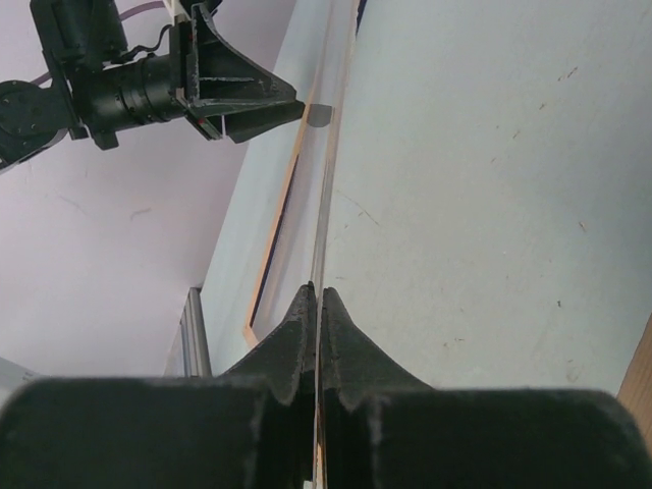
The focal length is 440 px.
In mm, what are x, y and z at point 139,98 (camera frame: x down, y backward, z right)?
(-130, -388, -167)

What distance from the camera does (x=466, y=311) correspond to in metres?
0.203

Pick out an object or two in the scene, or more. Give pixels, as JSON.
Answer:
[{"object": "thin clear pane", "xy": [327, 171]}]

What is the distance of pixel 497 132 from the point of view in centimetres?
20.9

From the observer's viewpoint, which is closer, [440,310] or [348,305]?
[440,310]

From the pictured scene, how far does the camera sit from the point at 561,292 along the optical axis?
0.535 ft

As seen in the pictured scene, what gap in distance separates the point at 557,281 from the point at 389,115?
0.175 m

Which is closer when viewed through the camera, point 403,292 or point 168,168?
point 403,292

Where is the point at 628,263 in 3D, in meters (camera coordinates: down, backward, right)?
(0.006, -0.144, 0.100)

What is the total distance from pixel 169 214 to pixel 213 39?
0.399 meters

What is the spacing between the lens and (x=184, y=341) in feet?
2.353

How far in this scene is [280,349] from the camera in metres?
0.091

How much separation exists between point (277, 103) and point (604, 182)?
0.913ft

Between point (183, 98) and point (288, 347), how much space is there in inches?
12.86

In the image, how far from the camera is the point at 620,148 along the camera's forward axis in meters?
0.154

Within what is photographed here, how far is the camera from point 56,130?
38.2 cm

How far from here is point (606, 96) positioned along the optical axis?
163 millimetres

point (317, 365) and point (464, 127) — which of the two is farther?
point (464, 127)
